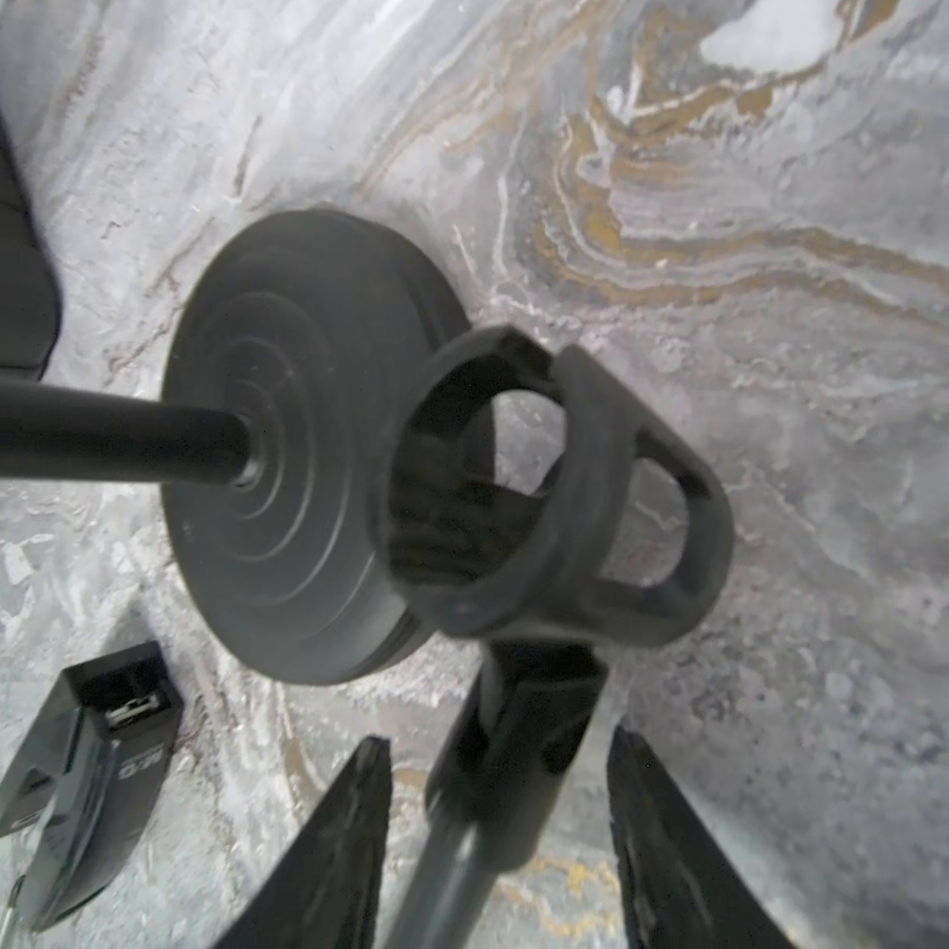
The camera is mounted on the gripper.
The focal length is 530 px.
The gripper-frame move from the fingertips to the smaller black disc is 44 mm left, 63 mm up and 62 mm forward.
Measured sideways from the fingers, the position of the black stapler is 134 mm left.
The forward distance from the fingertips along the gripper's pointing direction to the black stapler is 50 mm.
